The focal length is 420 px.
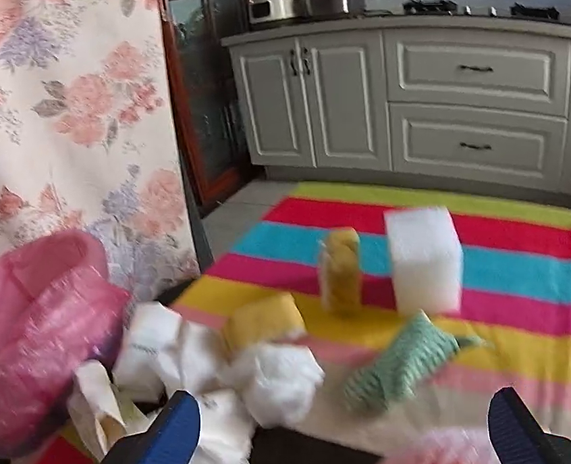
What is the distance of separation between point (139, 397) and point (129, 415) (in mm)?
27

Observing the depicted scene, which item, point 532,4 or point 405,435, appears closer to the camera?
point 405,435

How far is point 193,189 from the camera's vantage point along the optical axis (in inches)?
84.35

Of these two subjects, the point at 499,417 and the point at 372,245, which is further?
the point at 372,245

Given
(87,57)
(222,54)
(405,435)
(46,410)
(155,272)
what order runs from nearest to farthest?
(405,435)
(46,410)
(87,57)
(155,272)
(222,54)

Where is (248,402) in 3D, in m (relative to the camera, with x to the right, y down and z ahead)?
(-0.026, 0.106, 0.245)

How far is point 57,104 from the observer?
52.2 centimetres

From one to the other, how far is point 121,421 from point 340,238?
22.5cm

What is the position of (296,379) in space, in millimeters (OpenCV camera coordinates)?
(6, 89, 241)

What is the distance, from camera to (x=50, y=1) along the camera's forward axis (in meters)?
0.464

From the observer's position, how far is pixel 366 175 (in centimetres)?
192.4

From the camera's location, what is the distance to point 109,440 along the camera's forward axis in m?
0.218

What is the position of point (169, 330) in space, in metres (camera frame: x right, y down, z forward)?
(-0.102, 0.082, 0.342)

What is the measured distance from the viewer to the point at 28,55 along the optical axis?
18.33 inches

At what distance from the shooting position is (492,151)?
153.9 cm

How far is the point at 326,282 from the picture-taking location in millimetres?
323

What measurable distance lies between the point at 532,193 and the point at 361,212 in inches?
55.86

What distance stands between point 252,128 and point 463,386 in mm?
1984

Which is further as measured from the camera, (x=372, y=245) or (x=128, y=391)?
(x=372, y=245)

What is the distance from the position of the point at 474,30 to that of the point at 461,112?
354 mm

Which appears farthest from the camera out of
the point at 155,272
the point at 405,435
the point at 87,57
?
the point at 155,272

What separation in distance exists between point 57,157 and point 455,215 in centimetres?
54.7

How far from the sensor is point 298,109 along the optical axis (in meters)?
1.912
